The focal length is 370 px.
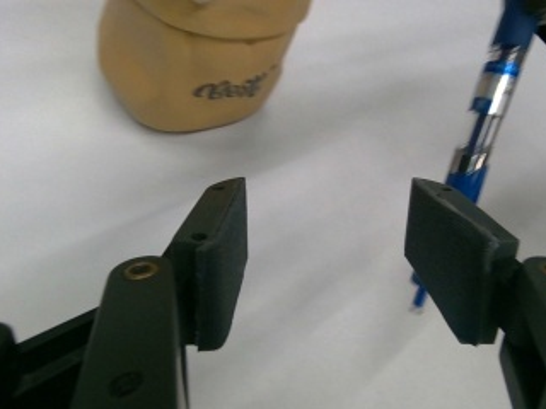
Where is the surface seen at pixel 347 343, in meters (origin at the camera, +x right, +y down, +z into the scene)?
(0.034, 0.063, 0.164)

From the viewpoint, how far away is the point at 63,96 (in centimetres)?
17.5

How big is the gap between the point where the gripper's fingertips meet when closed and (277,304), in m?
0.069

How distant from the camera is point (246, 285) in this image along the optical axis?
0.530 feet

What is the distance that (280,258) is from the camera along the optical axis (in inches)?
6.78

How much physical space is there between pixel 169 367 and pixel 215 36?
116 mm

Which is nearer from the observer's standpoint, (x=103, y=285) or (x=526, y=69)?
(x=103, y=285)

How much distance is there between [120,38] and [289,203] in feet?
0.331

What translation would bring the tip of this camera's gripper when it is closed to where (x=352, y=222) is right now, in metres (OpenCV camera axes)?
(0.023, 0.008, 0.084)

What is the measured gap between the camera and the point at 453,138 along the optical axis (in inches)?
9.96

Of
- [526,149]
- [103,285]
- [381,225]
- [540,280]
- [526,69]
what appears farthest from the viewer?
[526,69]

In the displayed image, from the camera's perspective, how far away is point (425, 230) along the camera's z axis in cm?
9.4

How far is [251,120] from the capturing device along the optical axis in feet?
0.664

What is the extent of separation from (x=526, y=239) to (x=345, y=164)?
0.137 meters

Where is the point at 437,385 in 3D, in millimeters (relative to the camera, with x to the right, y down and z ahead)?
(78, 86, 168)

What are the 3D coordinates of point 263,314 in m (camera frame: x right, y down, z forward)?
(-0.004, 0.047, 0.159)

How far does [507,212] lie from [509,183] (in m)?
0.027

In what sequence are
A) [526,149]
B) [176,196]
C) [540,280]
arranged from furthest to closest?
[526,149]
[176,196]
[540,280]

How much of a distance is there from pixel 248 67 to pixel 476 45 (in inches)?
10.88

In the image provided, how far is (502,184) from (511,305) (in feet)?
0.711

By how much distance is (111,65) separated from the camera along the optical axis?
16.2 centimetres

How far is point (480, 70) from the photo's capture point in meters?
0.306

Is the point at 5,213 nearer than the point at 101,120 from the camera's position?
Yes

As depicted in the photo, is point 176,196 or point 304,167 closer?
point 176,196

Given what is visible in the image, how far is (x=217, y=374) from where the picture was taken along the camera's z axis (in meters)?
0.143

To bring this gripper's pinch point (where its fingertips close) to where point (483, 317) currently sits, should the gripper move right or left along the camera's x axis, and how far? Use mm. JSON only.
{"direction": "right", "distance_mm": 24}

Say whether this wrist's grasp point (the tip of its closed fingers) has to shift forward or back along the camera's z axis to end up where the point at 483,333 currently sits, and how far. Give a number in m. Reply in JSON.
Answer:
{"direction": "back", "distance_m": 0.037}
